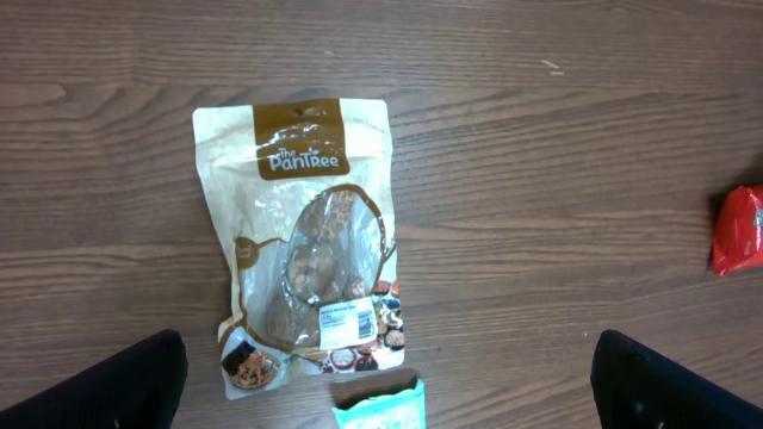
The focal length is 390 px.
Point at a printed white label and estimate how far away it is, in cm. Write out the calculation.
Pixel: (348, 317)
Opposite edges: (320, 328), (375, 318)
Apparent size = √((375 - 320)² + (328 - 318)²) = 56 px
Actual size ≈ 4.6 cm
Distance = focal length · actual size / apparent size = 390 · 4.6 / 56 = 32.0 cm
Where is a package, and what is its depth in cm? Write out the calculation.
Pixel: (295, 156)
Opposite edges: (290, 104), (313, 373)
Apparent size = √((313 - 290)² + (373 - 104)²) = 270 px
Actual size ≈ 21.6 cm
Distance = focal length · actual size / apparent size = 390 · 21.6 / 270 = 31.2 cm
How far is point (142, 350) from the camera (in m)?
0.079
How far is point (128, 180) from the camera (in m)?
0.299
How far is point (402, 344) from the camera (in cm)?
33.7
